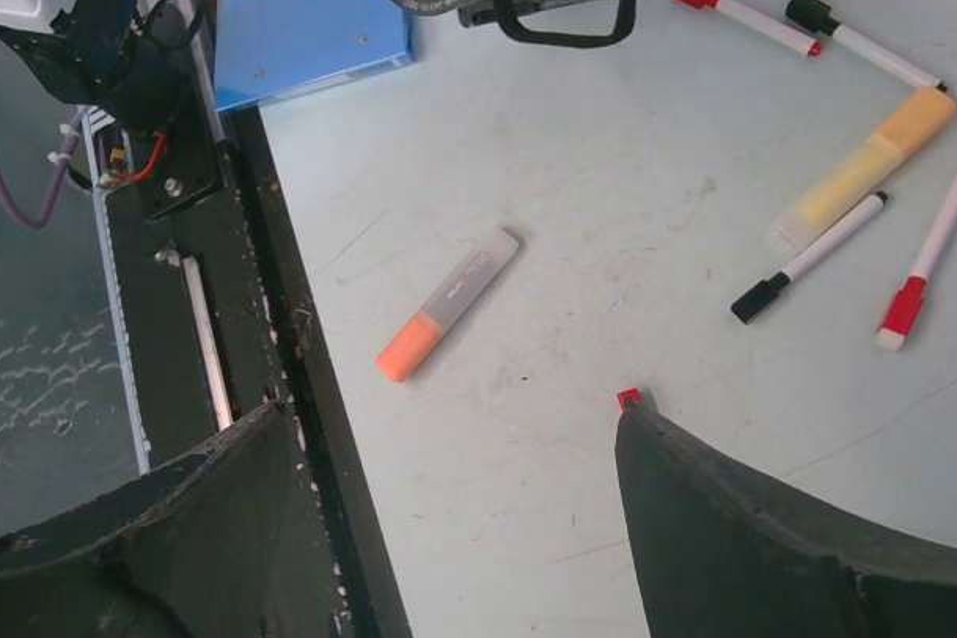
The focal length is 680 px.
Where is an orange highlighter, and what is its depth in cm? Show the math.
Pixel: (481, 266)
Edge pixels: (387, 375), (507, 234)
Size in the image = sqrt((507 - 387)^2 + (375 - 234)^2) = 185 px
Physical size: about 11.8 cm
Distance = focal length * physical size / size in the image = 680 * 11.8 / 185 = 43.4 cm
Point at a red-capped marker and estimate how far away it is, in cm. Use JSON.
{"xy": [902, 315], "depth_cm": 35.3}
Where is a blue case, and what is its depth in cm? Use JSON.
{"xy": [315, 30], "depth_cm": 51.8}
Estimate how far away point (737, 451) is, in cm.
37.1
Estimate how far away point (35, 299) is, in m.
0.55
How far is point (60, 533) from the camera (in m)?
0.08
